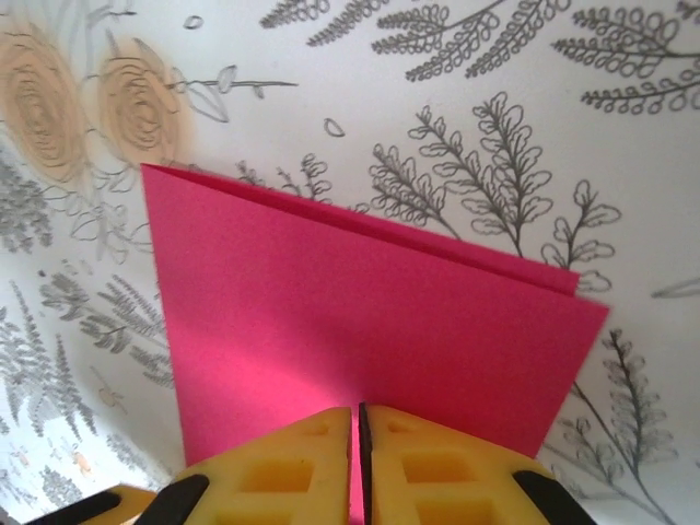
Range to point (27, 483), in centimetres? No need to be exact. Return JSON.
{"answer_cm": 26}
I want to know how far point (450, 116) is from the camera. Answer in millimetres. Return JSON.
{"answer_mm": 66}
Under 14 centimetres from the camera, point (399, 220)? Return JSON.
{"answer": true}
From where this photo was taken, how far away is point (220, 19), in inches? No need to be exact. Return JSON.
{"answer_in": 3}
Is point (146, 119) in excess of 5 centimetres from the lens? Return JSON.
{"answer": true}
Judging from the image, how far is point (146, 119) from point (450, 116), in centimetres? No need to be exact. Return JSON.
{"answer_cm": 7}
